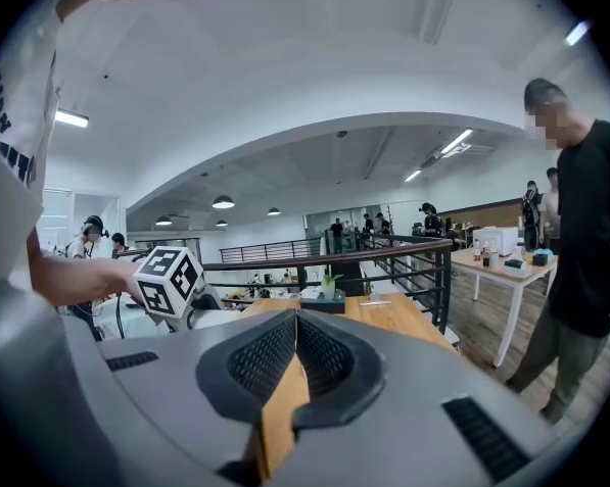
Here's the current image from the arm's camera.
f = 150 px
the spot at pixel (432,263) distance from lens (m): 1.31
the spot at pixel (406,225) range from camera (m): 5.12
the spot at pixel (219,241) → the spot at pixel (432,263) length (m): 7.50
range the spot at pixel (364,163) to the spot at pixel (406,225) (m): 2.69
